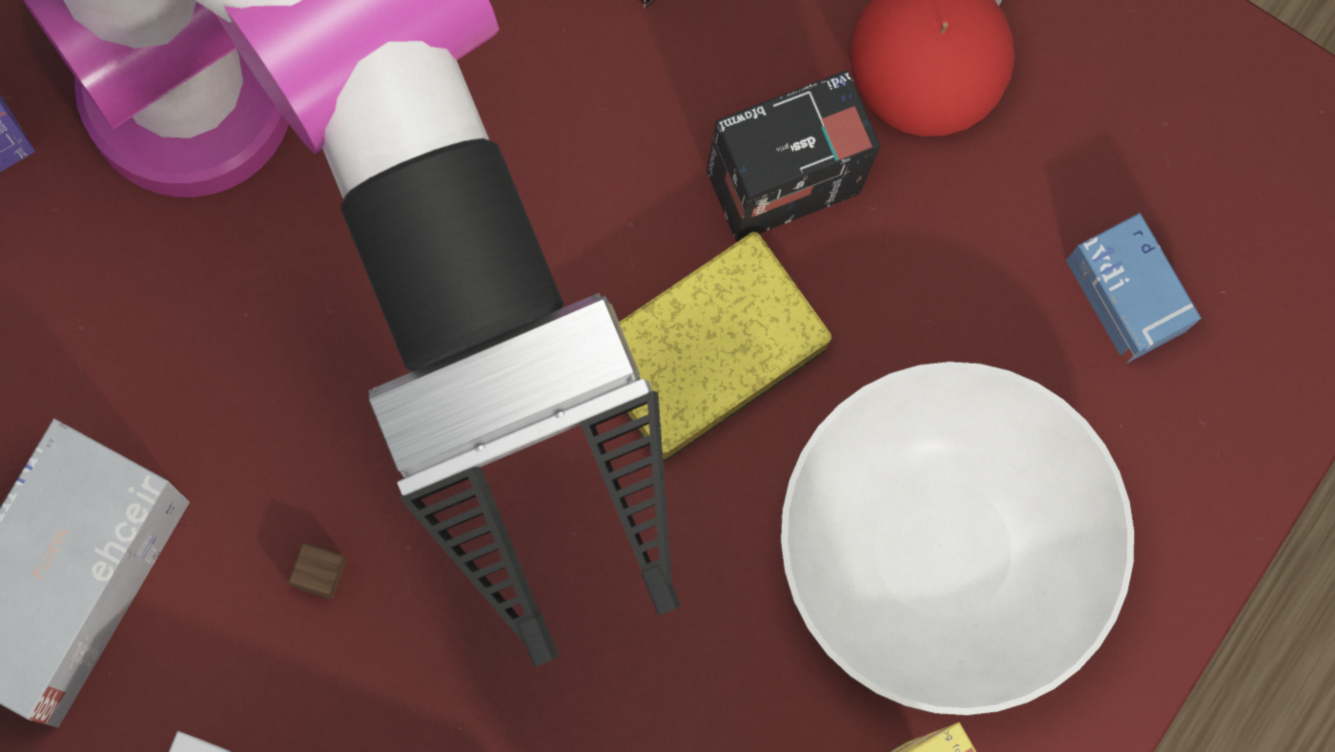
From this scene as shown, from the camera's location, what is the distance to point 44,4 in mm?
1157

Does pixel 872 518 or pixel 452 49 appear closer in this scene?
pixel 452 49

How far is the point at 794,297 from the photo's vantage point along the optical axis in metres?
1.310

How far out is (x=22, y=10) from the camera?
135.6 cm

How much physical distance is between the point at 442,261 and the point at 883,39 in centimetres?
36.8

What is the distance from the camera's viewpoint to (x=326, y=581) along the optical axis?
4.220 feet

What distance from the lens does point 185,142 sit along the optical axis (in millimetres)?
1310

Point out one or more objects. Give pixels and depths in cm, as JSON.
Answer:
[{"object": "box", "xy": [1132, 288], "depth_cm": 131.3}, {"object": "bowl", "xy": [957, 538], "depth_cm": 131.9}]

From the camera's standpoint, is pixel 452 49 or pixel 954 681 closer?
pixel 452 49

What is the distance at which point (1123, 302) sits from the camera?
1.312 meters

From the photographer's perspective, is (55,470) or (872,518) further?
(872,518)

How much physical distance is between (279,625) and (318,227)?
20.3 cm

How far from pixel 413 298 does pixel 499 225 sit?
0.142ft

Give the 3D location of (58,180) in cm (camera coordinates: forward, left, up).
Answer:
(134.0, 31.0, 9.9)

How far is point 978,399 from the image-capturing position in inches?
51.33

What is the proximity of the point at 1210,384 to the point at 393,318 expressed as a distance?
49.7cm

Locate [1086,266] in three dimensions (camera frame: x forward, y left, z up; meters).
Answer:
(1.322, -0.210, 0.055)

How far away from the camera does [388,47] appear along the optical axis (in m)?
1.019
